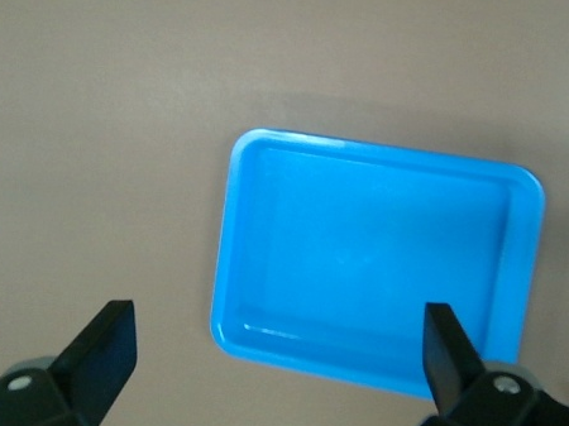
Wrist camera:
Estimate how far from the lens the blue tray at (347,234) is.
22 inches

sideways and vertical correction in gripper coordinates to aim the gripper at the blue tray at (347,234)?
Right 2 inches / down 3 inches

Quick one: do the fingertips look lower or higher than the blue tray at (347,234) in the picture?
Lower

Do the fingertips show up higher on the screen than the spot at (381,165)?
No

